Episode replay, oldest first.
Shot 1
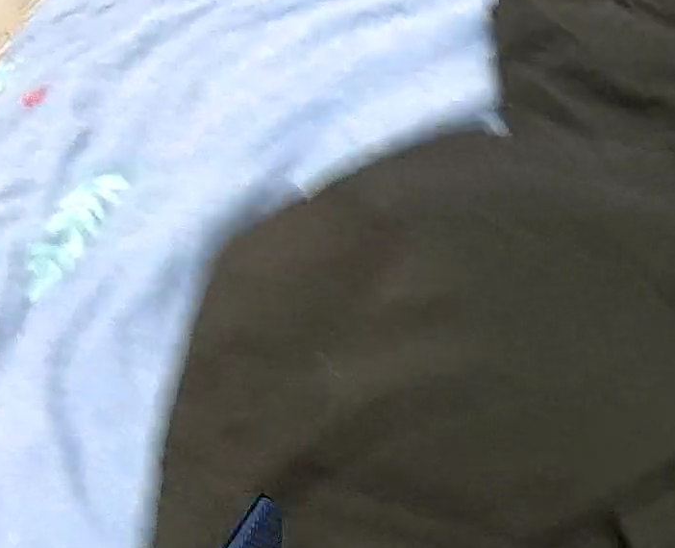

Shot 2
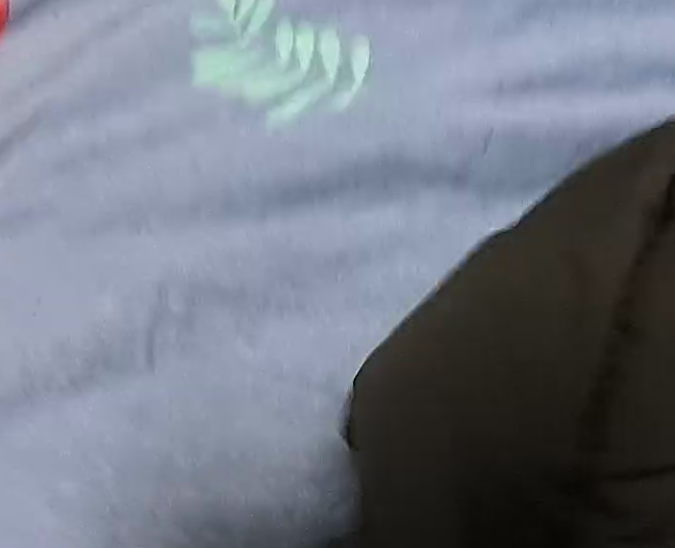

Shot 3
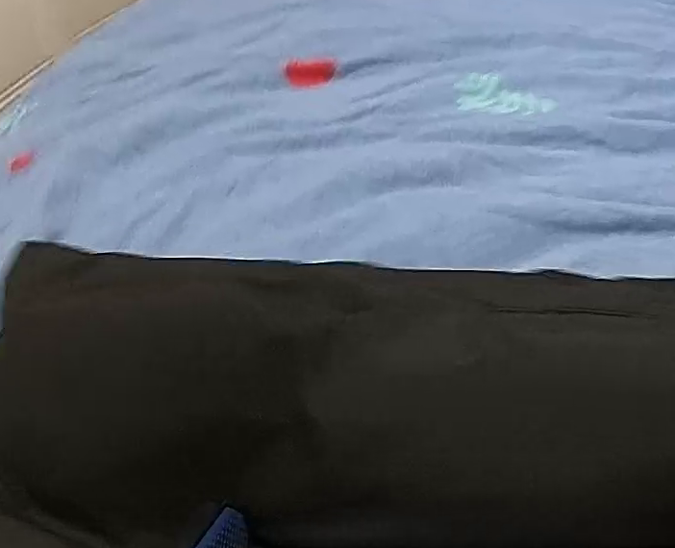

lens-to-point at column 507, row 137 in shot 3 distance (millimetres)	397
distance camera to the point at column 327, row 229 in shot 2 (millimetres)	194
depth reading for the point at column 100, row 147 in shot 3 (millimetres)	456
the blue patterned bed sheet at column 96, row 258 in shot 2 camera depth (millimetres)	187
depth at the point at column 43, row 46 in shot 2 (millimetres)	238
